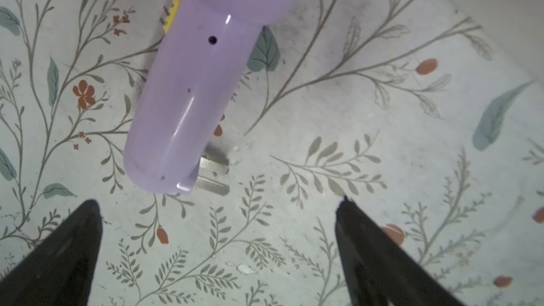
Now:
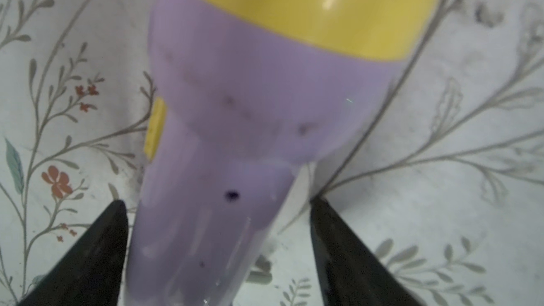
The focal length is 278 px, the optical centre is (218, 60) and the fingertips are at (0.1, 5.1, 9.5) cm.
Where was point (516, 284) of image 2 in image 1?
[400, 171]
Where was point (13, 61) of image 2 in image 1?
out of view
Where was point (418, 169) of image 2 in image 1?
[336, 81]
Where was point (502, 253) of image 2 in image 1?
[390, 146]
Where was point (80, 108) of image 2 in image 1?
[114, 32]
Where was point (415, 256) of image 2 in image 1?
[336, 151]
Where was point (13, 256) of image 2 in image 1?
[32, 165]
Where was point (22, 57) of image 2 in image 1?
out of view
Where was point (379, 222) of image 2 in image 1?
[312, 124]
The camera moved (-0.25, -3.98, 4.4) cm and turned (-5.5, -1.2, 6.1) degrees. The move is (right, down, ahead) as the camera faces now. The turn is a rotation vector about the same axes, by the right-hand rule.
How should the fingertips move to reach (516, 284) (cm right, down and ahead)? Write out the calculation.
In image 1: (400, 171)
Lens distortion: small
Without the rotation = (400, 171) rotated by (5.5, 1.2, -6.1) degrees = (412, 123)
Disparity in y = 123 - 284 = -161 px
Pixels from centre = 123 - 60 = 63 px
Depth = (focal length · move down - pixels from centre · move ahead) / disparity = (278 · (-3.98) - 63 · 4.4) / (-161) = (-1106.44 - 277.2) / (-161) = -1383.64 / (-161) = 8.6 cm
Right of the camera ≈ 9.3 cm
Down from the camera ≈ 6.5 cm
From the fingertips = (right, down, depth) - fingertips = (9.3, 6.5, 8.6) - (0.1, 5.1, 9.5) = (9.2, 1.4, -0.9) cm
Would the fingertips close on that exact spot? no
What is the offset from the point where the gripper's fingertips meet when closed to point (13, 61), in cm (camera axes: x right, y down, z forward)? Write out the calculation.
In image 1: out of view, so can't triangulate
Estimated depth ≈ 10.7 cm
Right of the camera = (x - centre x) · depth / focal length = (13 - 218) · 10.7 / 278 = -7.9 cm
Down from the camera = (y - centre y) · depth / focal length = (61 - 60) · 10.7 / 278 = 0.0 cm
From the fingertips = (right, down, depth) - fingertips = (-7.9, 0.0, 10.7) - (0.1, 5.1, 9.5) = (-8.0, -5.1, 1.2) cm
Would the fingertips close on that exact spot? no
